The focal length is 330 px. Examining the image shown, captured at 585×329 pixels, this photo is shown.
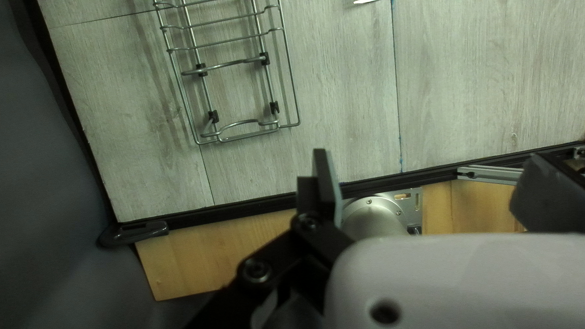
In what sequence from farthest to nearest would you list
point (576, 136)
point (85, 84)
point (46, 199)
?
point (576, 136) > point (85, 84) > point (46, 199)

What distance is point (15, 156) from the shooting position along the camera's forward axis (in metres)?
0.389

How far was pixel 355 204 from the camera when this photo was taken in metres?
0.534

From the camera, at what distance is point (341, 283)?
2.85 inches

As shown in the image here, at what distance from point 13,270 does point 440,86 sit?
1.938 feet

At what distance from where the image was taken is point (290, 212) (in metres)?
0.543

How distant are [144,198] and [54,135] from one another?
150mm

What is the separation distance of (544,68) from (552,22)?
65 mm

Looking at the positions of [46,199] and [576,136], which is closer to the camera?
[46,199]

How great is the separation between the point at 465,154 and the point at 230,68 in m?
0.394

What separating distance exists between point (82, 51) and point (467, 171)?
591 millimetres

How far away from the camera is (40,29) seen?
44.4cm

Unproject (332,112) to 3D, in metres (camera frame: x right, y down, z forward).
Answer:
(0.064, -0.078, 0.498)

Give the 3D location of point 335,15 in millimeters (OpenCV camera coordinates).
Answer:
(62, -206, 456)

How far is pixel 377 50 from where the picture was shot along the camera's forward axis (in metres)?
0.473

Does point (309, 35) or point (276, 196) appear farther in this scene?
point (276, 196)

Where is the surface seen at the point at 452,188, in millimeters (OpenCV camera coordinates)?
(271, 40, 546)

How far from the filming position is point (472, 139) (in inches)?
20.66

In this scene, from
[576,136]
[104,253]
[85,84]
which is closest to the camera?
[85,84]

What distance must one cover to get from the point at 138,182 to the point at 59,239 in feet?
0.422

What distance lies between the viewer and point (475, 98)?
1.653 ft

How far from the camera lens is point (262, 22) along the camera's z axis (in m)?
0.453

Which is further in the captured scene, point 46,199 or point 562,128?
point 562,128
